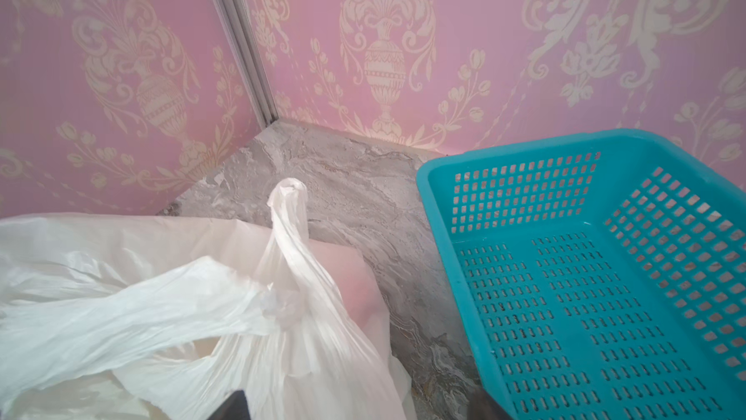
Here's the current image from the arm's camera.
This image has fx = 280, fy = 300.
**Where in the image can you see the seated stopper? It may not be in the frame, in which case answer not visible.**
not visible

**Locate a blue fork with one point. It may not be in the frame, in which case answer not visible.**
not visible

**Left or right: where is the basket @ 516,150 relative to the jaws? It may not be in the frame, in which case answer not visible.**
right

